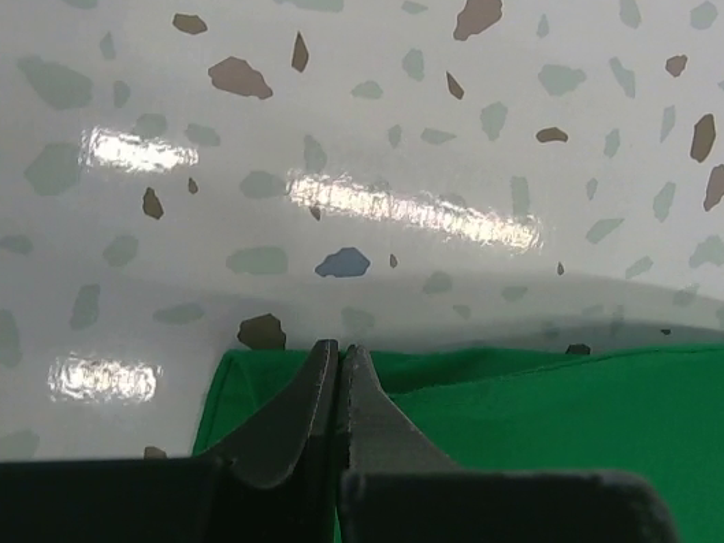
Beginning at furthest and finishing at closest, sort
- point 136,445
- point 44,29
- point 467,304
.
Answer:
1. point 467,304
2. point 136,445
3. point 44,29

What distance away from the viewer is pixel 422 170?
0.196 metres

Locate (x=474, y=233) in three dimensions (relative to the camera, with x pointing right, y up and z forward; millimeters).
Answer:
(43, 15, 205)

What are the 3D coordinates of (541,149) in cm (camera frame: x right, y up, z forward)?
(7.0, 4.8, 20.7)

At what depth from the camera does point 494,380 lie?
193mm

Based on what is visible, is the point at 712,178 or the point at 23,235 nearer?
the point at 23,235

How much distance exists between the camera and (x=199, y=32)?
0.171m

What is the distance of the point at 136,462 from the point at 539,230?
0.200 m

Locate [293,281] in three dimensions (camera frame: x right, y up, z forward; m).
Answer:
(-0.024, -0.003, 0.191)

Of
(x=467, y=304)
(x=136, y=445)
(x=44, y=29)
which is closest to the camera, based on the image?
(x=44, y=29)

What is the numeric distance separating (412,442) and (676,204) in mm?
202

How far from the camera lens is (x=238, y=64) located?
6.90 inches

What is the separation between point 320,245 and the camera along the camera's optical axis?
7.54 inches

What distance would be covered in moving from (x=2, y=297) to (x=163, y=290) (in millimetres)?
48

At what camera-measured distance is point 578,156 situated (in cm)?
21.1

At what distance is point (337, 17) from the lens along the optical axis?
180mm

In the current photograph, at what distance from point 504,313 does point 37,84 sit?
18.1 cm

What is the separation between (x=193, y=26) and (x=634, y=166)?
0.178 meters

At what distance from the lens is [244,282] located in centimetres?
18.7

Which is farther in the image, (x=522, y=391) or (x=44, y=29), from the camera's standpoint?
(x=522, y=391)

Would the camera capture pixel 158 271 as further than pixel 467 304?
No

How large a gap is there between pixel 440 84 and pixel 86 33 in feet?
0.384

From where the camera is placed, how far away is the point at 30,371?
6.88 inches
